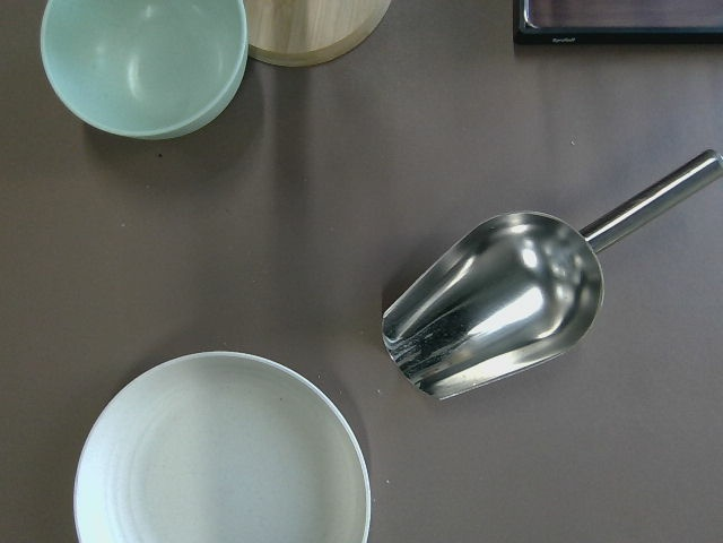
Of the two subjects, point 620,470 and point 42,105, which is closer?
point 620,470

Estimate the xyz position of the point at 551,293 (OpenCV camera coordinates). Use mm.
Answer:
(126, 16, 348)

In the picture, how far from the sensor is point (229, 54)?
0.358 meters

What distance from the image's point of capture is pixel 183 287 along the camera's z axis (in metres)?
0.383

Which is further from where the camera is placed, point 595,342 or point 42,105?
point 42,105

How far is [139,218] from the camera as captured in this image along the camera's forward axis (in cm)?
38.6

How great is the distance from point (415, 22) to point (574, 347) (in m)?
0.263

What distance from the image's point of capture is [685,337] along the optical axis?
0.366m

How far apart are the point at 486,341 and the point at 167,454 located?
24.0 centimetres

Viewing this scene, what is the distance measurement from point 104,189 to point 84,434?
18.1cm

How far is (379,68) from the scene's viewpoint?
1.263 feet

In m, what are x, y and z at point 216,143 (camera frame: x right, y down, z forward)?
(-0.109, -0.094, 0.387)

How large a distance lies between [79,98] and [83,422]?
228mm

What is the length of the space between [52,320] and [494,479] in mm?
340

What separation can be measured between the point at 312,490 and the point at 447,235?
0.205 metres

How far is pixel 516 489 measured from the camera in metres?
0.365

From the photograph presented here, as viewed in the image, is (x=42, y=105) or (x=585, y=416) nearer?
(x=585, y=416)

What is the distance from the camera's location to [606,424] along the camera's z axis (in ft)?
1.197

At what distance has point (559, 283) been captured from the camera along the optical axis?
13.65 inches

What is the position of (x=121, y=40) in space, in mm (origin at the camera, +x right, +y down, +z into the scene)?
(-174, -166, 376)

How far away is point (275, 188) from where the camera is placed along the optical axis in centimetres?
38.4
